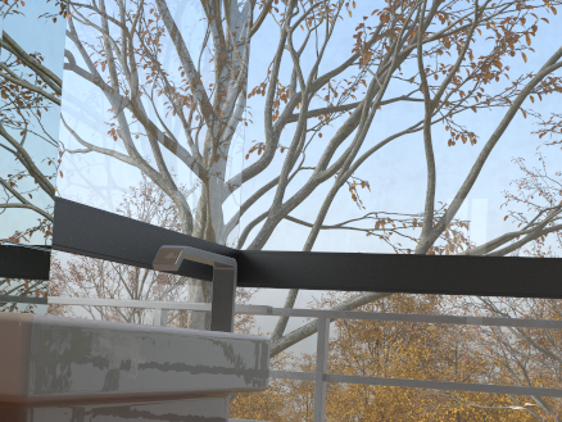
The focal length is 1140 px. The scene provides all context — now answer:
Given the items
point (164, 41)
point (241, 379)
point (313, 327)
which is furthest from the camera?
point (313, 327)

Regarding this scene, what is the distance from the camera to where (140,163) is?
1579 centimetres

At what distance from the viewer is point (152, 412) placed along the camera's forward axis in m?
1.47

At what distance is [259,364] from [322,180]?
49.8 ft

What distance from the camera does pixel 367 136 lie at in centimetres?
518

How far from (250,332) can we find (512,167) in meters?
1.41

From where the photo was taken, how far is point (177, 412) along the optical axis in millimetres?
1547

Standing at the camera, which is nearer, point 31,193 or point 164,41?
point 31,193

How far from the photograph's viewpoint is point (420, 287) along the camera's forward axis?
2714 mm

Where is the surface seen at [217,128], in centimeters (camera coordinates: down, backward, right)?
(-96, -1338, -75)

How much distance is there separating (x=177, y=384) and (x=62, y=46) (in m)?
0.77

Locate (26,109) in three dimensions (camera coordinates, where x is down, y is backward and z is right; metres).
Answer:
(-0.17, -1.84, -0.42)

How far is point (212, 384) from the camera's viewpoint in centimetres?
154

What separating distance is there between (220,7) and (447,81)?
301cm

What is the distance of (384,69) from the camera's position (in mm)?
16797

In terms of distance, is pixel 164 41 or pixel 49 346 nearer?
pixel 49 346

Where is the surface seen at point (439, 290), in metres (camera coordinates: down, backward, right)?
(0.19, -2.70, 0.37)

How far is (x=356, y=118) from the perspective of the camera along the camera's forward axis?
1694 centimetres

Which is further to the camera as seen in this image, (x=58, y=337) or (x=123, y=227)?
(x=123, y=227)

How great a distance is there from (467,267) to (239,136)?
2600 mm

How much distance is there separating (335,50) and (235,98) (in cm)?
792

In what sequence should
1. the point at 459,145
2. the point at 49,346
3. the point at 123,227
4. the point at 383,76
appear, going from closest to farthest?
the point at 49,346
the point at 123,227
the point at 459,145
the point at 383,76

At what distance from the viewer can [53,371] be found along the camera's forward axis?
1121 millimetres
